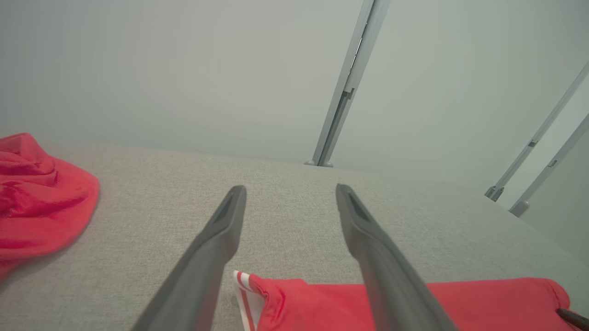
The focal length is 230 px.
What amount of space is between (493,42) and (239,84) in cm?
81.6

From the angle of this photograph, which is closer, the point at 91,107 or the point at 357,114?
the point at 91,107

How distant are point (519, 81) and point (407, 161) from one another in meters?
0.494

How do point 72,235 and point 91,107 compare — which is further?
point 91,107

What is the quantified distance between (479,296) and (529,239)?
1.016 ft

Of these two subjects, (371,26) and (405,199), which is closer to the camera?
(405,199)

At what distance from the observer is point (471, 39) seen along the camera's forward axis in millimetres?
673

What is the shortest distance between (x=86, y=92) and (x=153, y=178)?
0.429 meters

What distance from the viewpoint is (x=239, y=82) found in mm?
594

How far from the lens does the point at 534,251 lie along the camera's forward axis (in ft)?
1.271

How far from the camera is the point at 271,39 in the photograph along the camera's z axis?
559 mm

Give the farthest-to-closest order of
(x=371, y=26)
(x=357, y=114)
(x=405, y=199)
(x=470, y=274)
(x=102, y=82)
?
(x=357, y=114)
(x=371, y=26)
(x=102, y=82)
(x=405, y=199)
(x=470, y=274)

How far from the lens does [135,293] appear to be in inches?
6.81

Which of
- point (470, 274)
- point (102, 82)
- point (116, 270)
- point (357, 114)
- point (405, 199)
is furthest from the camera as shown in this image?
point (357, 114)

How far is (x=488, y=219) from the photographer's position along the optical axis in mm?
449

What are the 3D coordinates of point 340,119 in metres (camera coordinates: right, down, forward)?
(0.146, -0.181, 0.727)

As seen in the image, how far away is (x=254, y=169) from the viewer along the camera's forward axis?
0.389 meters

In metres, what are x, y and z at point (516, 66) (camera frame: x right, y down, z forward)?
(0.783, -0.386, 0.756)

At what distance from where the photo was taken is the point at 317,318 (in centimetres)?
16.9

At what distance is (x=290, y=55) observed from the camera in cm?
59.0

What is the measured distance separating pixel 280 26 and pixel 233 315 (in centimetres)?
60.6

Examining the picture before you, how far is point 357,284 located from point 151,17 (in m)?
0.645

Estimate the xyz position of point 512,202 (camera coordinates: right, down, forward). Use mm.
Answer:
(1053, 131, 1053)
